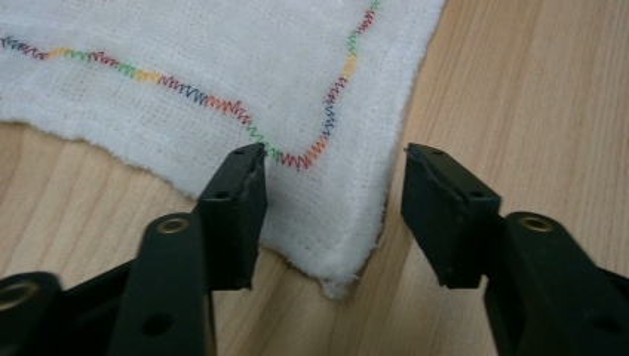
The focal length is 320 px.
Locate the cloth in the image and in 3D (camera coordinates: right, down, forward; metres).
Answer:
(224, 61), at (-0.036, -0.046, 0.128)

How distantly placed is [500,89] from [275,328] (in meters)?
0.12

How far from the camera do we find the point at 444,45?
13.5 cm

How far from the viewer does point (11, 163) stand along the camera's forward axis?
0.363 feet

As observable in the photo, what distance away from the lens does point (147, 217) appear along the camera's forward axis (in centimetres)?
10.7

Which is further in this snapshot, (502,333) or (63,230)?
(63,230)

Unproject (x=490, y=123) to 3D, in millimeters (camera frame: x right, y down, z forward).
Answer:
(68, -21, 124)

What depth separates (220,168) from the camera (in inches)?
3.35

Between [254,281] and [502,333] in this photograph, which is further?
[254,281]

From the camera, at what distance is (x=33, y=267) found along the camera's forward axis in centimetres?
10.0

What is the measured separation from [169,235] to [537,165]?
4.97 inches

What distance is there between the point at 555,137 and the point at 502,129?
0.02 m

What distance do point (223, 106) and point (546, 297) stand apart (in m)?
0.11

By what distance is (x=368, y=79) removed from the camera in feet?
0.42

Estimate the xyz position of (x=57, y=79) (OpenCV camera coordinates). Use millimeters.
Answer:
(-98, -38, 121)

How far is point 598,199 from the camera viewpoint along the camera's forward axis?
0.382ft

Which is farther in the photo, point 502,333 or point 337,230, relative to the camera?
point 337,230

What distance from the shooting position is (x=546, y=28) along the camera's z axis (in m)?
0.14
